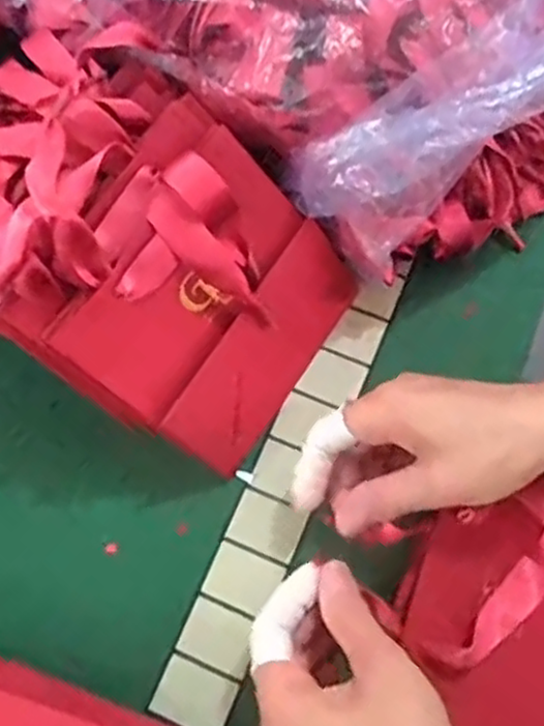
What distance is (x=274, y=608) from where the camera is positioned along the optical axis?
36.2 centimetres

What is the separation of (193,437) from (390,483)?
0.361ft

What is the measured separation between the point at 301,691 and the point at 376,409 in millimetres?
128

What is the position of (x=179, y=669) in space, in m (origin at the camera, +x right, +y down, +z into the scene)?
(-0.048, 0.161, 0.404)

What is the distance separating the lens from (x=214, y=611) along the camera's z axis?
0.412 m

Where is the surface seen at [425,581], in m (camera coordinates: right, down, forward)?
(0.078, 0.110, 0.379)

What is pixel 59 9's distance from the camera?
1.453ft

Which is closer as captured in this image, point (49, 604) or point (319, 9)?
point (319, 9)

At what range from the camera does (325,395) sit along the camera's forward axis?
1.448ft

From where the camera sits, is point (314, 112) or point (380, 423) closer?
point (380, 423)

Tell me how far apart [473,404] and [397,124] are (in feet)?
0.476

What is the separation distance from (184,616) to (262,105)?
0.921 feet

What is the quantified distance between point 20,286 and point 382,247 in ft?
0.631

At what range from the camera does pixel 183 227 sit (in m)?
0.362

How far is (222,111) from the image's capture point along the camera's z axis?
41.0 centimetres

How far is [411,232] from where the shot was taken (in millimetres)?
413

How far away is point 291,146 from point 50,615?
0.293m

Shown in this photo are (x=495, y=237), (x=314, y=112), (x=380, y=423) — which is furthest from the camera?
(x=495, y=237)

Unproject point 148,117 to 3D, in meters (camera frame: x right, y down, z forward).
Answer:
(-0.066, -0.132, 0.391)

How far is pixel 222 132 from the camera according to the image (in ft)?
1.235

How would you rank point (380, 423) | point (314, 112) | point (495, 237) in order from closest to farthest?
1. point (380, 423)
2. point (314, 112)
3. point (495, 237)

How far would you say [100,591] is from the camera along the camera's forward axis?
1.373 feet

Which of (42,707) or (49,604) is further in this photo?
(49,604)
